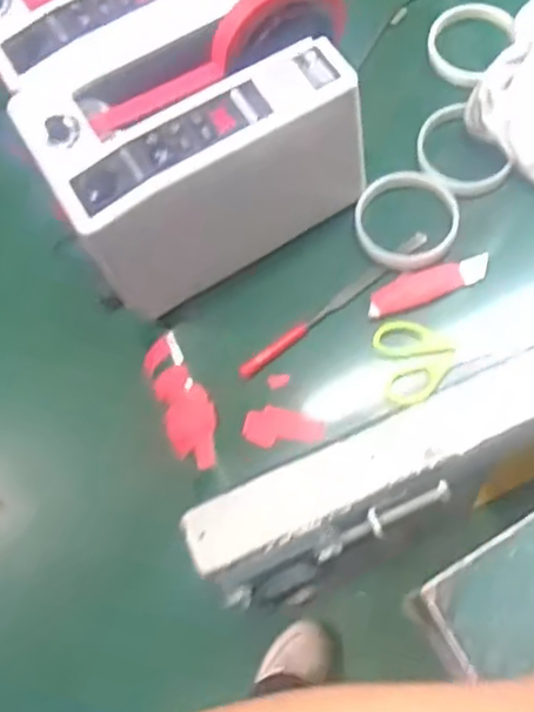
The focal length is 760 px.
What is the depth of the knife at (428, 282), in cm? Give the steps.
Edges: (369, 304), (488, 265)
Actual size parallel to the image plane ≈ 9.9 cm
Apparent size = √((488 - 369)² + (304 - 265)²) = 125 px
Distance from the camera = focal length × actual size / apparent size = 760 × 9.9 / 125 = 60.2 cm
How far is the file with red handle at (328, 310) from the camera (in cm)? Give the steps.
Edges: (239, 376), (425, 236)
Actual size parallel to the image plane ≈ 18.4 cm
Apparent size = √((425 - 239)² + (376 - 236)²) = 233 px
Distance from the camera = focal length × actual size / apparent size = 760 × 18.4 / 233 = 60.0 cm
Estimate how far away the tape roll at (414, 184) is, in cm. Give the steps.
Edges: (353, 221), (460, 221)
Actual size parallel to the image plane ≈ 8.7 cm
Apparent size = 460 - 353 = 107 px
Distance from the camera = focal length × actual size / apparent size = 760 × 8.7 / 107 = 61.8 cm
